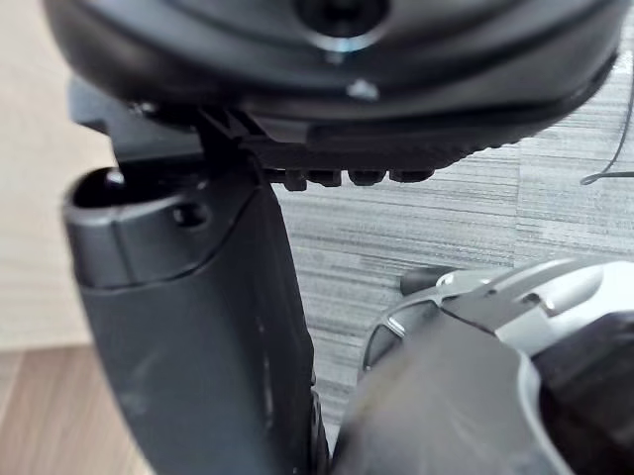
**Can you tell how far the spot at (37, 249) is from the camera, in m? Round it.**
I'd say 0.33 m.

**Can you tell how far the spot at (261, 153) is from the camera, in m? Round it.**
I'd say 0.07 m.

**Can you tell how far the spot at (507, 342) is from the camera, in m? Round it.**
I'd say 0.07 m.

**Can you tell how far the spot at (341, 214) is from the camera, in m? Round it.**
I'd say 0.66 m.

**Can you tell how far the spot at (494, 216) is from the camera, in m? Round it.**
I'd say 0.57 m.

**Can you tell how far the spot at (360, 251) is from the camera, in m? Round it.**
I'd say 0.63 m.

